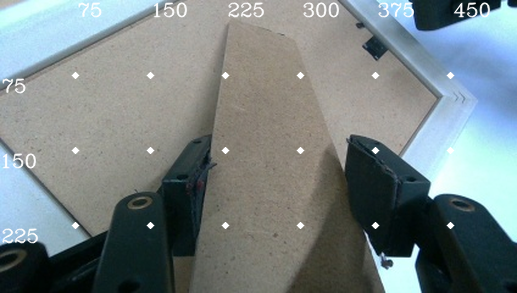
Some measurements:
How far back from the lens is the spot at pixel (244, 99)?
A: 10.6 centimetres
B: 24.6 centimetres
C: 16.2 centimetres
A
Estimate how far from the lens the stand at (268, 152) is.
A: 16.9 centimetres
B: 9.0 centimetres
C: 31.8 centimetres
B
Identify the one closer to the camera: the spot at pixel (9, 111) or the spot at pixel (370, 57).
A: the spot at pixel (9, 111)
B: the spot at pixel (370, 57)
A
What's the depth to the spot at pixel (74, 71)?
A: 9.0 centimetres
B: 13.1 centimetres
B
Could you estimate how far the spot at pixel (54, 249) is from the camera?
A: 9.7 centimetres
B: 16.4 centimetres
A
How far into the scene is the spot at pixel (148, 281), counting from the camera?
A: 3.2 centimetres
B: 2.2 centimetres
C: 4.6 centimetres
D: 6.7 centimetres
C
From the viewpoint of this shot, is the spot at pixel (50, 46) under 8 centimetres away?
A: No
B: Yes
A
